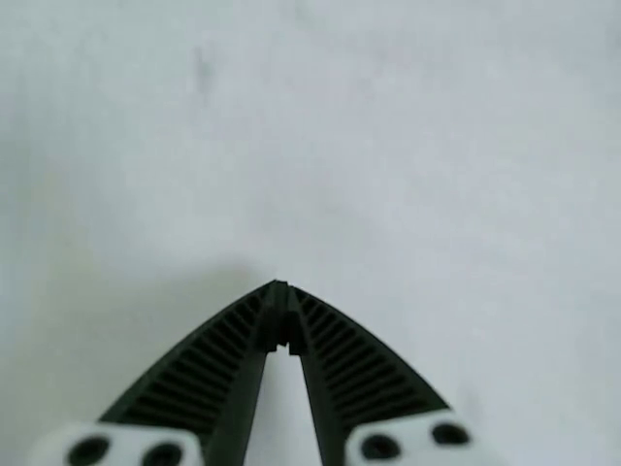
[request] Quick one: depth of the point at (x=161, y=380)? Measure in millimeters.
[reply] 93 millimeters
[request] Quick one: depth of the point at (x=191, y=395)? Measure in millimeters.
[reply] 88 millimeters
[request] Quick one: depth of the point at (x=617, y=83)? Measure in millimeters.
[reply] 223 millimeters
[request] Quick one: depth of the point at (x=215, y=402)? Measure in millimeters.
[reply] 89 millimeters
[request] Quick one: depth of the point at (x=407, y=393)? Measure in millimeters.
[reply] 91 millimeters
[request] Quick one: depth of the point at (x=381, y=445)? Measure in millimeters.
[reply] 77 millimeters
